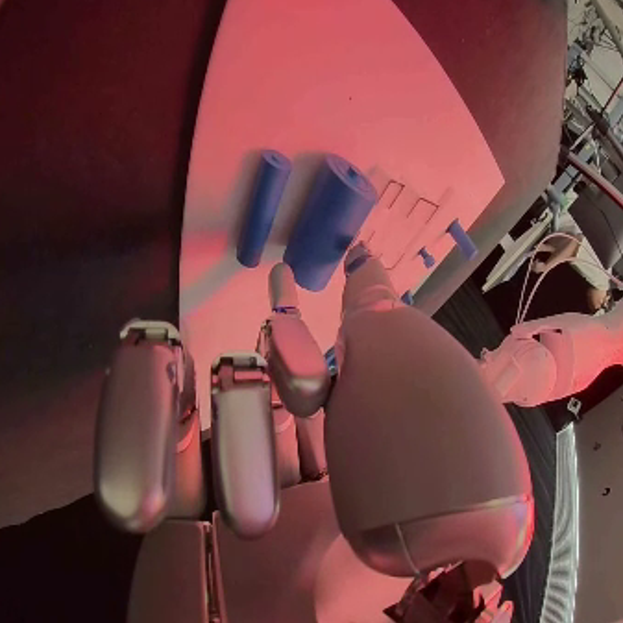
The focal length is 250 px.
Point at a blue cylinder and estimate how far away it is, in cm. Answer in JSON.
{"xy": [341, 200], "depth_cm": 11.4}
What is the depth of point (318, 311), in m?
0.246
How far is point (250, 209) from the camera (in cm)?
10.6
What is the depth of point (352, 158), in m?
0.128
